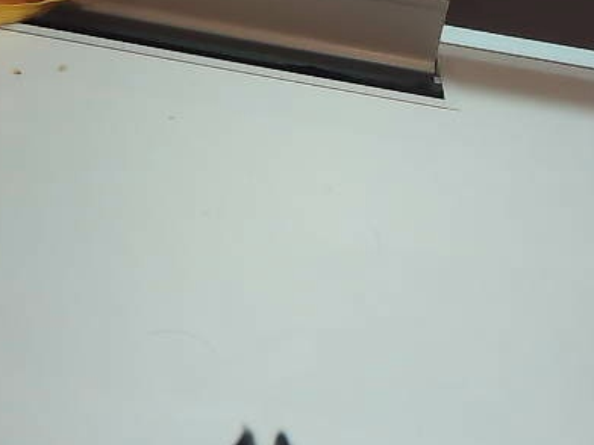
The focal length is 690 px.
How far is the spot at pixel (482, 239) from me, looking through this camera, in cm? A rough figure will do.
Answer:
40 cm.
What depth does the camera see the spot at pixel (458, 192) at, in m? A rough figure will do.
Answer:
0.44 m.
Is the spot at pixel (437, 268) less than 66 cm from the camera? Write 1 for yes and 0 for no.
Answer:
1
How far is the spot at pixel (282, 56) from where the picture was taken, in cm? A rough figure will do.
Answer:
58 cm.
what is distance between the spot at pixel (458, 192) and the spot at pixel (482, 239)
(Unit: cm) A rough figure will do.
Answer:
5 cm.
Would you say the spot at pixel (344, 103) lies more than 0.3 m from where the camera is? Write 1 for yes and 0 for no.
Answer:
1
